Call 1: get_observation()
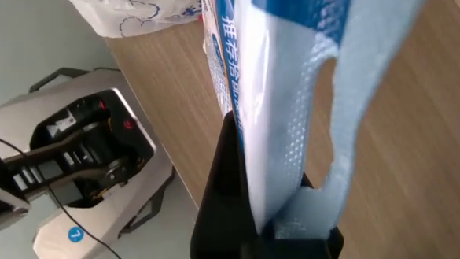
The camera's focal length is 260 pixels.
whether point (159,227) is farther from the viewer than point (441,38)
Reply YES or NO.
YES
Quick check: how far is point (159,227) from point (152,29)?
34.1 inches
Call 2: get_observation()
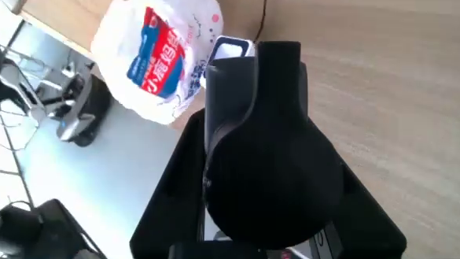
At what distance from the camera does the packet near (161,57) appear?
20.4 inches
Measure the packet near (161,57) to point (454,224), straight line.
20.4 inches
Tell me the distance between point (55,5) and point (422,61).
38.2 inches
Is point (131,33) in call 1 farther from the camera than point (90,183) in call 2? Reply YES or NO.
NO
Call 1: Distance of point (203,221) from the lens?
3.1 inches
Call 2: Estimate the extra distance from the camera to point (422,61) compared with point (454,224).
3.1 inches
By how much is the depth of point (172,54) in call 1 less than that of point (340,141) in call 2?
2.0 inches
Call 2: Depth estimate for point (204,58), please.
22.4 inches
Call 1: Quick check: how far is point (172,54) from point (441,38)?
15.0 inches
